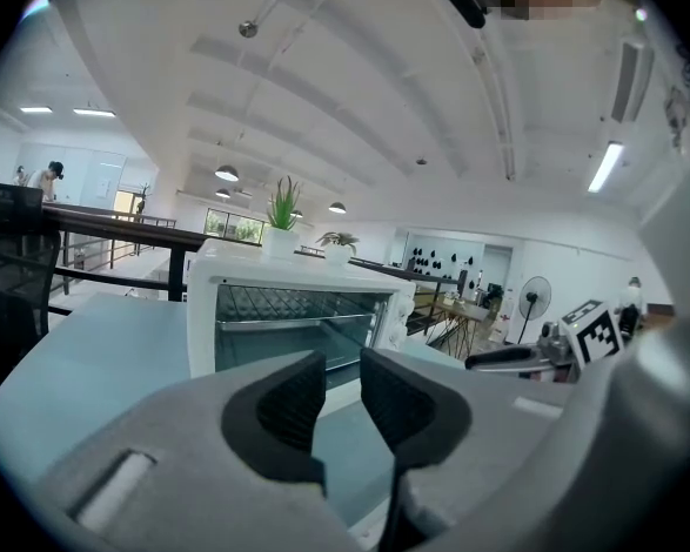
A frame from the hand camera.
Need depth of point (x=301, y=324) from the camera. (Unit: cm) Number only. 49.1
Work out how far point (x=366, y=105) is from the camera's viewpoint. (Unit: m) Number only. 2.256
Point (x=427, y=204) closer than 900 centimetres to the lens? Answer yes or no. yes
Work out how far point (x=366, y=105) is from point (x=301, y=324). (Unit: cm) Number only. 357.6
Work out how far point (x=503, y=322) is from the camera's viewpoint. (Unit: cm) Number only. 304.8
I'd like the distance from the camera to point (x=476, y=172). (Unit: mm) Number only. 3026
